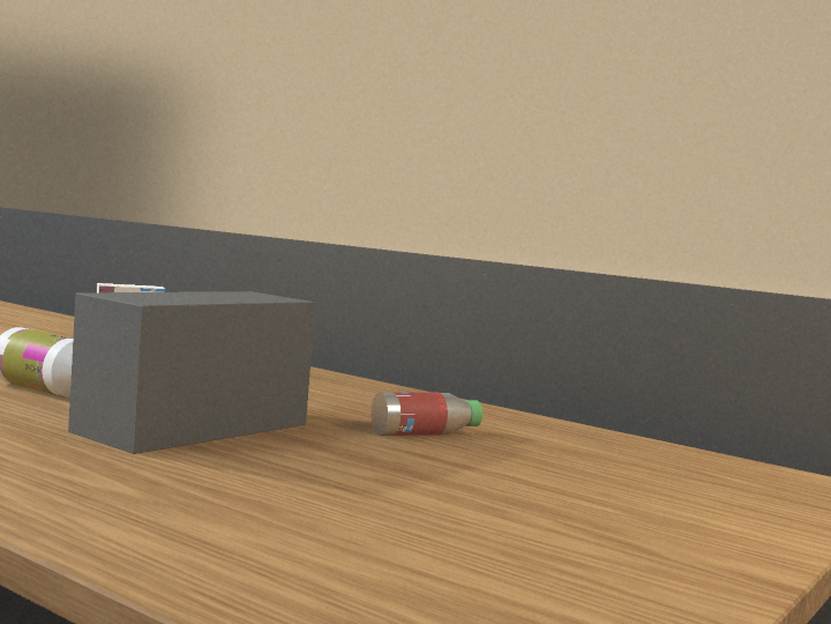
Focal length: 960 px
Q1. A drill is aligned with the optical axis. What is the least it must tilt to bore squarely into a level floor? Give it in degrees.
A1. 85°

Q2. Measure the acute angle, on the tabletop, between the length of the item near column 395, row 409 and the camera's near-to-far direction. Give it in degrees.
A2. 65°

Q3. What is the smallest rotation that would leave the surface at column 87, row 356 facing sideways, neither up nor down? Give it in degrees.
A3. 0°

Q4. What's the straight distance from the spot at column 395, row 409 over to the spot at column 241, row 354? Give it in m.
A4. 0.176 metres

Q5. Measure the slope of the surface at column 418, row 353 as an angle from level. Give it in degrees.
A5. 90°

